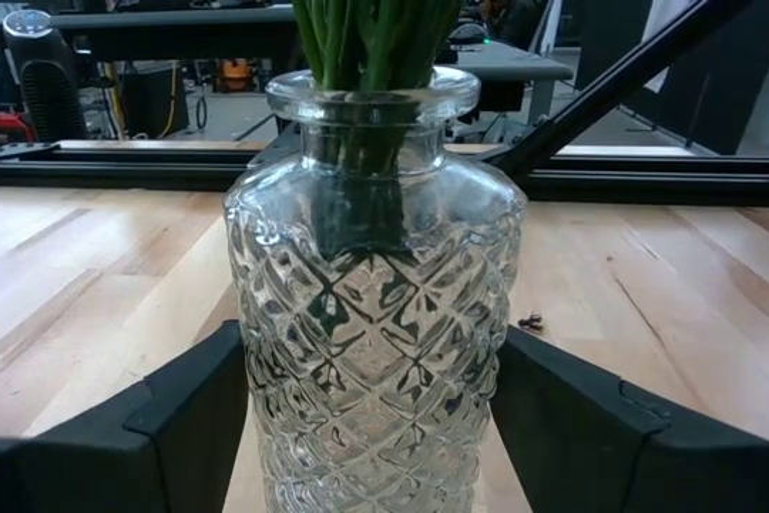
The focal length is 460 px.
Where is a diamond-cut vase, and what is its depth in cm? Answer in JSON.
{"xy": [373, 255], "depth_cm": 7.1}
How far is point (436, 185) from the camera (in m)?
0.074
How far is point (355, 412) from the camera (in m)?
0.083
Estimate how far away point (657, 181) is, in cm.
36.6
